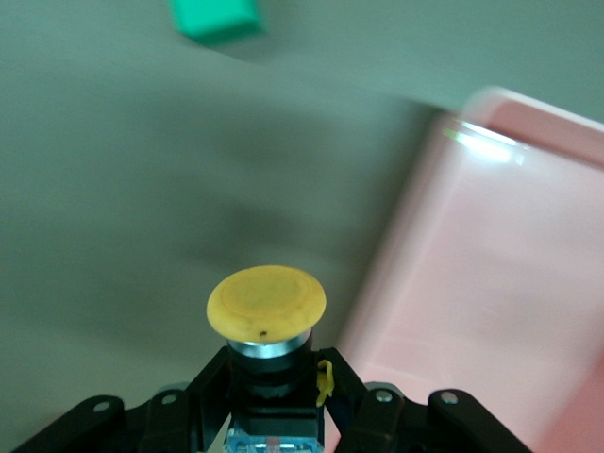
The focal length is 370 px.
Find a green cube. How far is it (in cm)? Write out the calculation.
Pixel: (210, 23)
Edges: (176, 22), (260, 22)
Size in pixels = 260 − 176 = 84 px
Actual size ≈ 5.6 cm
Distance from the camera = focal length × actual size / size in pixels = 370 × 5.6 / 84 = 24.7 cm
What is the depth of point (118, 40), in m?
0.296
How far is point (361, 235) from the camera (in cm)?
32.6
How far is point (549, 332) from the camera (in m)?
0.337
